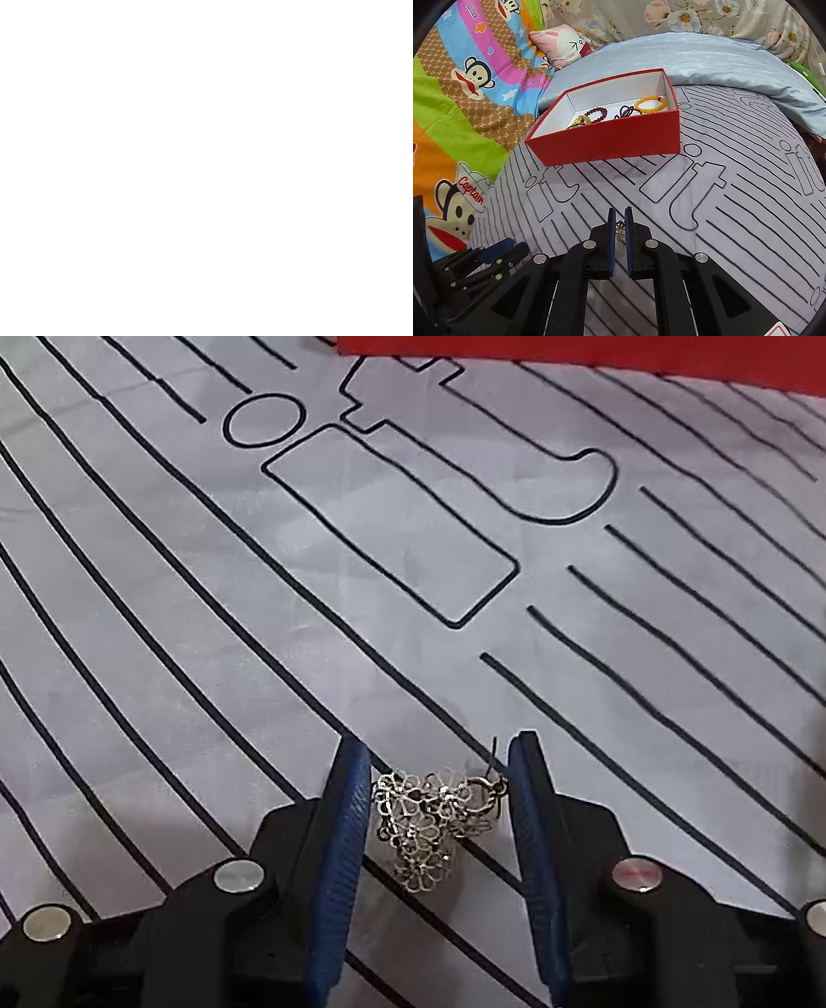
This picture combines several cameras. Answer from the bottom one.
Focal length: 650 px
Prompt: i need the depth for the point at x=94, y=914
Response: 13.2 cm

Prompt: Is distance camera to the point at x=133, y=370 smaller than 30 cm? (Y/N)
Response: Y

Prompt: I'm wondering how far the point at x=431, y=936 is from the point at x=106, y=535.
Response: 13.7 cm

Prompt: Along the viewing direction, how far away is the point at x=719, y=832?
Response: 14.5 cm

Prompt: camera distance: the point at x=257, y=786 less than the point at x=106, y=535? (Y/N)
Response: Y

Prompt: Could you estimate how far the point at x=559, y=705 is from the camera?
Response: 15.7 cm

